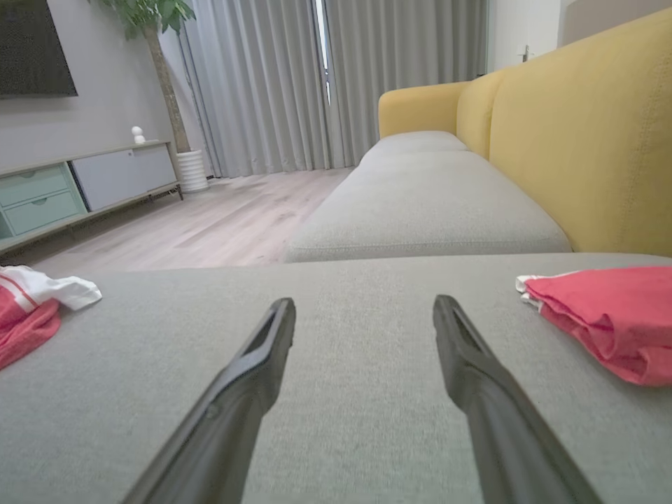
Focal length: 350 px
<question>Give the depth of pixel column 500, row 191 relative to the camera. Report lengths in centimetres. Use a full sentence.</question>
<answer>Pixel column 500, row 191 appears at a camera distance of 81.7 cm.</answer>
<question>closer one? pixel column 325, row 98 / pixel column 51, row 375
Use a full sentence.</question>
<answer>Depth-wise, of pixel column 325, row 98 and pixel column 51, row 375, the nearer is pixel column 51, row 375.</answer>
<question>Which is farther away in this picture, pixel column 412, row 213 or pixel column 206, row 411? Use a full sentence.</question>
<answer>Of pixel column 412, row 213 and pixel column 206, row 411, the more distant from the viewpoint is pixel column 412, row 213.</answer>
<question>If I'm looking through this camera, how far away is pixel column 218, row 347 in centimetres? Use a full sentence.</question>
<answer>The camera sees pixel column 218, row 347 at a depth of 31.7 cm.</answer>
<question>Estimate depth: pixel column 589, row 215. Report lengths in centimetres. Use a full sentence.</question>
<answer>The estimated depth of pixel column 589, row 215 from the camera is 58.2 cm.</answer>
